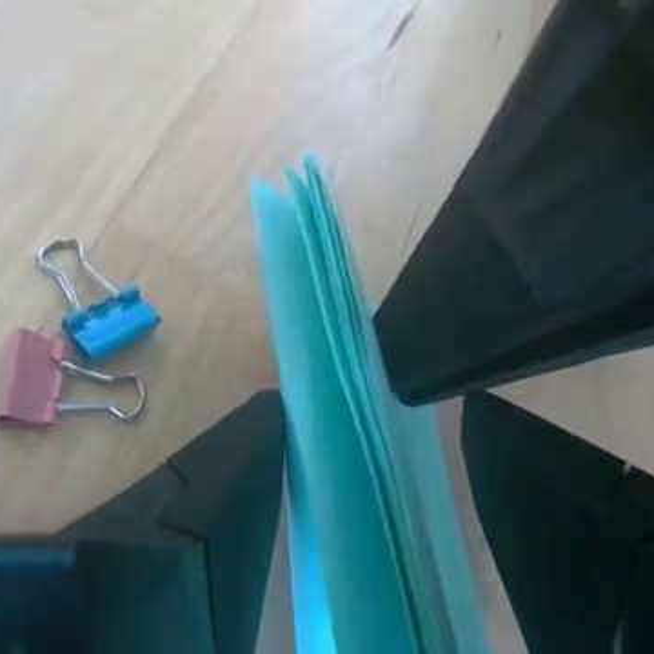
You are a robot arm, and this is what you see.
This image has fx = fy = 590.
> Need to move the gripper toward the blue clip located at (109, 327) — which way sideways should it go?
A) left
B) right
A)
> Is my hand over to the left of the pink clip located at (28, 382)?
A) No
B) Yes
A)
> To decrease the distance from the pink clip located at (28, 382), which vertical direction in the image should the gripper take?
A) up
B) down
A)
